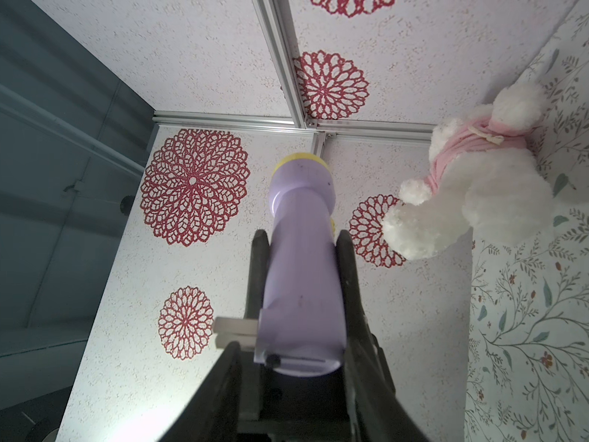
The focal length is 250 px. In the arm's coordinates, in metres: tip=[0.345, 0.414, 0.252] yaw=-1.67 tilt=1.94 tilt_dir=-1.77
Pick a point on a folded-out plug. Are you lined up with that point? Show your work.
Folded-out plug: pixel (234, 332)
Going straight down, the gripper lands at: (302, 360)
Gap right in the picture ≈ -0.004 m
Gap up in the picture ≈ -0.007 m, after correcting for the viewing angle (in raw pixels, the point is above the landing spot)
Picture right, in the arm's axes = (cos(yaw), sin(yaw)) = (cos(-1.67), sin(-1.67)) = (-0.099, -0.995)
Picture up, in the arm's axes = (-sin(yaw), cos(yaw)) = (0.995, -0.099)
Move = gap right · picture right + gap up · picture up = -0.004 · (-0.099, -0.995) + (-0.007) · (0.995, -0.099) = (-0.007, 0.005) m
Target = tip + move = (0.345, 0.414) + (-0.007, 0.005) = (0.338, 0.419) m
Length of the move = √((-0.007)² + 0.005²) = 0.009 m
Lined up (within 0.02 m)? 0.009 < 0.02, so yes
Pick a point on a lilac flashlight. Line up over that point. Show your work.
Lilac flashlight: pixel (301, 291)
Going straight down, the gripper lands at: (302, 360)
Gap right in the picture ≈ 0.007 m
Gap up in the picture ≈ -0.024 m, after correcting for the viewing angle (in raw pixels, the point is above the landing spot)
Picture right, in the arm's axes = (cos(yaw), sin(yaw)) = (cos(-1.67), sin(-1.67)) = (-0.099, -0.995)
Picture up, in the arm's axes = (-sin(yaw), cos(yaw)) = (0.995, -0.099)
Move = gap right · picture right + gap up · picture up = 0.007 · (-0.099, -0.995) + (-0.024) · (0.995, -0.099) = (-0.025, -0.005) m
Target = tip + move = (0.345, 0.414) + (-0.025, -0.005) = (0.320, 0.409) m
Length of the move = √((-0.025)² + (-0.005)²) = 0.025 m
Lined up before the move (within 0.02 m)? 0.025 ≥ 0.02, so no
